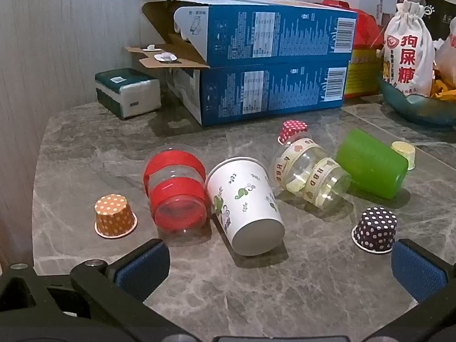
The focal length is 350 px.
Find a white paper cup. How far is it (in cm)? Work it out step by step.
Pixel: (237, 186)
Opposite edges: (227, 159), (261, 253)
Size in the image = sqrt((261 - 227)**2 + (253 - 159)**2) = 100 px
Actual size ~ 10.0 cm
Distance from the camera = focal length * actual size / size in the image = 350 * 10.0 / 100 = 35.0 cm
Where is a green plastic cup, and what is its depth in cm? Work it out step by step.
Pixel: (375, 167)
Opposite edges: (340, 147), (401, 183)
Size in the image = sqrt((401 - 340)**2 + (183 - 147)**2) = 71 px
Actual size ~ 8.8 cm
Distance from the camera = focal length * actual size / size in the image = 350 * 8.8 / 71 = 43.4 cm
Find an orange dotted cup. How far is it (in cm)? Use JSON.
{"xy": [114, 215], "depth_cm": 32.1}
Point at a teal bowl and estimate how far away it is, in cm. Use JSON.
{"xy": [419, 109], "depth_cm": 61.0}
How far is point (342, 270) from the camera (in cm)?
31.7
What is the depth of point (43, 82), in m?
0.585
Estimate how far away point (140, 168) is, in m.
0.450
